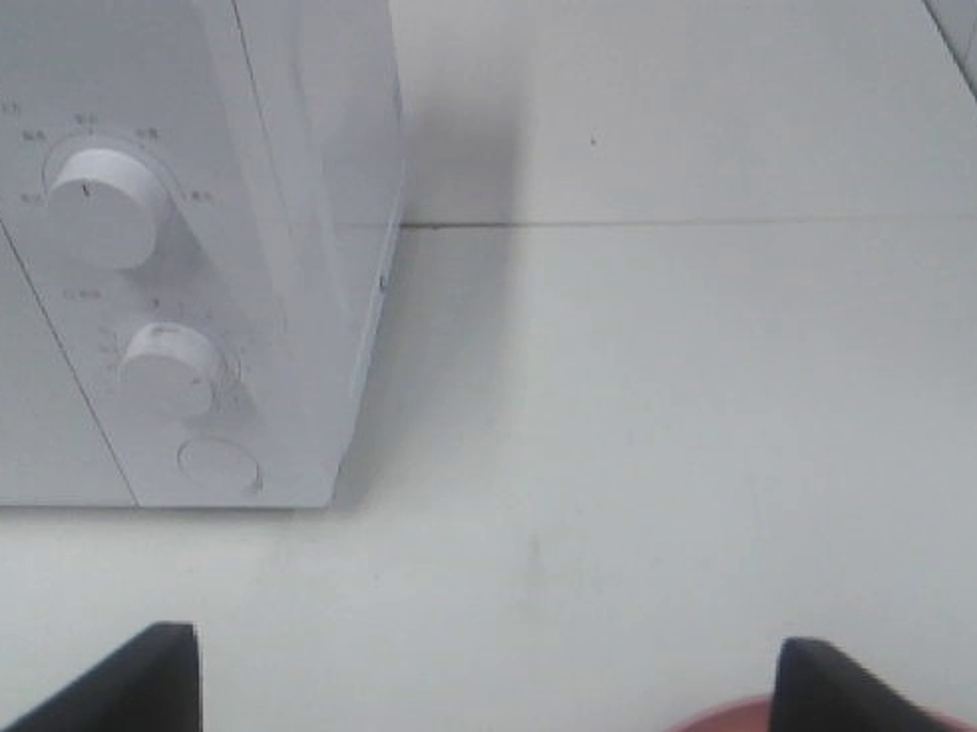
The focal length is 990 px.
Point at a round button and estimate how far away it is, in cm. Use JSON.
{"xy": [108, 207], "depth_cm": 32.6}
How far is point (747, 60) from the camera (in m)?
0.708
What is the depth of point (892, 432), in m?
0.468
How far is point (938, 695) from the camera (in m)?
0.378
